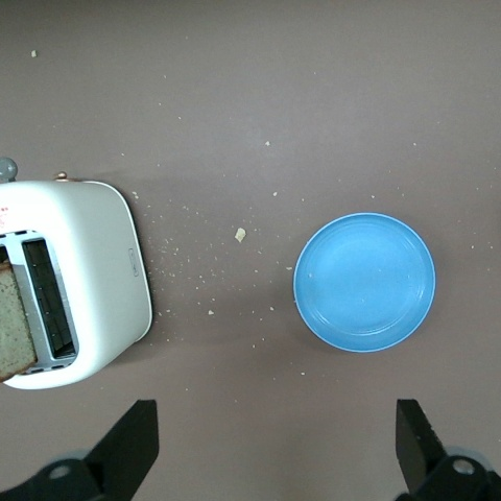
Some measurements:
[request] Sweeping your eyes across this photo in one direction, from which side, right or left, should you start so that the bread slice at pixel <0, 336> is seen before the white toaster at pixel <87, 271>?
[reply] Left
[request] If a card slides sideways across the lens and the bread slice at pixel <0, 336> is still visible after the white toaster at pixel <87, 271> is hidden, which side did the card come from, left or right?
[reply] Right
